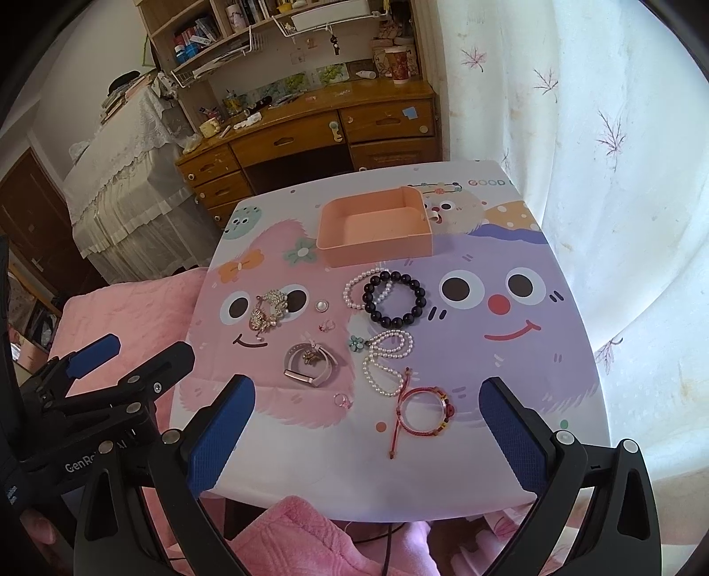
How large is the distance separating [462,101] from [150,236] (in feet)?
5.617

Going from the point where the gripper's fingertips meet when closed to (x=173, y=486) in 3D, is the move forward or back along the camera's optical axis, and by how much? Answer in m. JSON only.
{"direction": "back", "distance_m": 0.084}

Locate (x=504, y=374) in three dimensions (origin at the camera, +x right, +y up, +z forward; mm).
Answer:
(174, -88, 304)

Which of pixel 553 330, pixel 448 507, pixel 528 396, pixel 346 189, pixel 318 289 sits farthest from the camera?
pixel 346 189

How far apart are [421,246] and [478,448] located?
294 mm

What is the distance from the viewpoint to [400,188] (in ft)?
1.494

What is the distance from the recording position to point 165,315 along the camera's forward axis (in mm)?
671

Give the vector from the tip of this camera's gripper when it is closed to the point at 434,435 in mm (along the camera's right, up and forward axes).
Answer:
(78, -117, 155)

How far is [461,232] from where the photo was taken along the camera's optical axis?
0.436m

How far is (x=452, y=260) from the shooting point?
0.409 m

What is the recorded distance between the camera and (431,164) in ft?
1.849

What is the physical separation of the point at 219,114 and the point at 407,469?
5.681 feet

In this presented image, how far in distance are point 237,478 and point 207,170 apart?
1.274 meters

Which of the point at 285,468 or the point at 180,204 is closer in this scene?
the point at 285,468

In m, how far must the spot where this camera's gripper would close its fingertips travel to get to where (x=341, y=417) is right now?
0.218

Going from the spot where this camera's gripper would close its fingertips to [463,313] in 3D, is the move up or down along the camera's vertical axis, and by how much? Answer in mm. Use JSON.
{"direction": "up", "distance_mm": 24}

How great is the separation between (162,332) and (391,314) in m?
0.697

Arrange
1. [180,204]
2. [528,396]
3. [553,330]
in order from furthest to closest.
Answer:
[180,204], [553,330], [528,396]

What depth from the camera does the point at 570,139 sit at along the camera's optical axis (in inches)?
8.79

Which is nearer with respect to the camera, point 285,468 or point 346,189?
point 285,468

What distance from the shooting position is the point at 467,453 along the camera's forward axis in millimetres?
265

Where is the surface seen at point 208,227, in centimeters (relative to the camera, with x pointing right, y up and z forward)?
(-92.6, 45.4, 135.3)

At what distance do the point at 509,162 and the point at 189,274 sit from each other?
0.942 m

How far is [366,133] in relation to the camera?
88.8 centimetres

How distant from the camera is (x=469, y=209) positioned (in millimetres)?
463

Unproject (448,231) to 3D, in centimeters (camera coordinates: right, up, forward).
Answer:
(14.1, 12.5, 44.2)

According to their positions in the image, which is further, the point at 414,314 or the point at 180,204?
the point at 180,204
